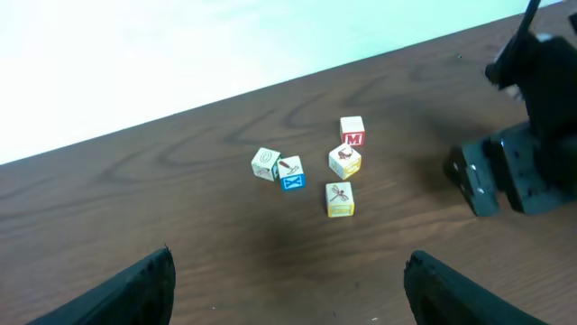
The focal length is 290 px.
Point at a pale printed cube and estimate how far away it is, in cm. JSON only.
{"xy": [345, 158], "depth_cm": 37.5}
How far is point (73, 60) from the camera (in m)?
0.407
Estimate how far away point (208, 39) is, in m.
0.443
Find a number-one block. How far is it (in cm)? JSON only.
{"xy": [353, 135], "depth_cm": 40.4}
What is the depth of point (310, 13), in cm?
46.5
